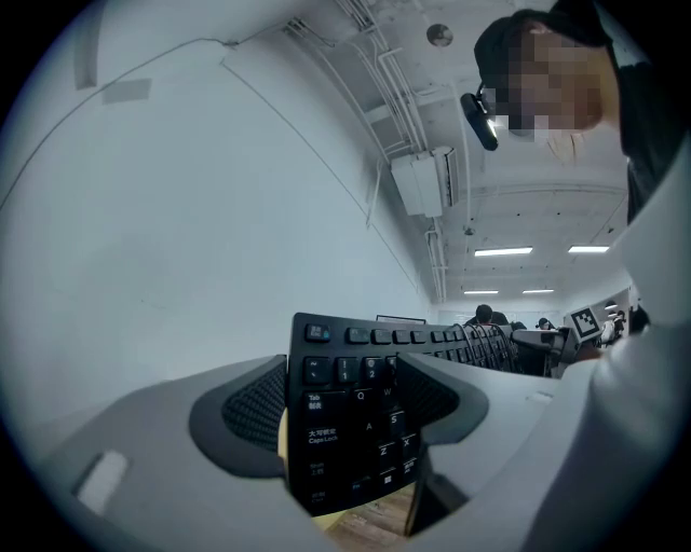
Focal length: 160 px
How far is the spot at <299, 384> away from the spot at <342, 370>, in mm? 26
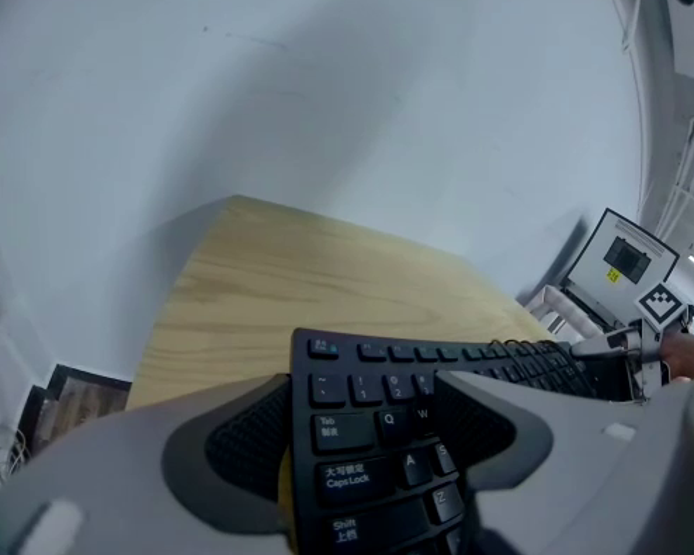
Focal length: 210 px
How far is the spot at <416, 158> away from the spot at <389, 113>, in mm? 105
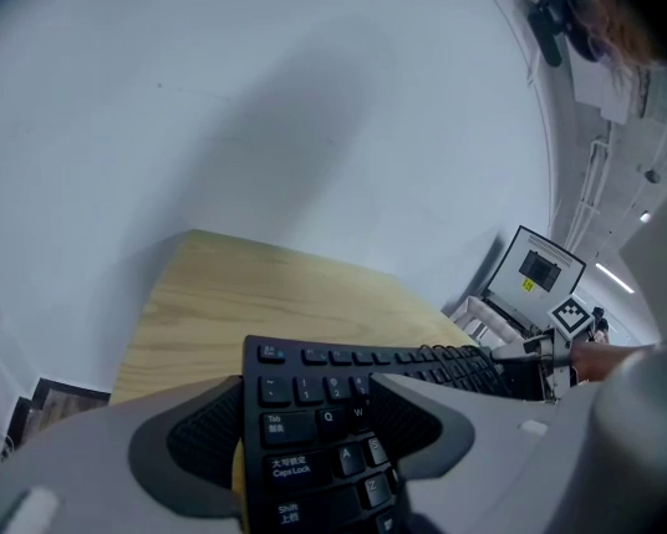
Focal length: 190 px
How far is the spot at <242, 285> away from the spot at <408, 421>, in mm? 222
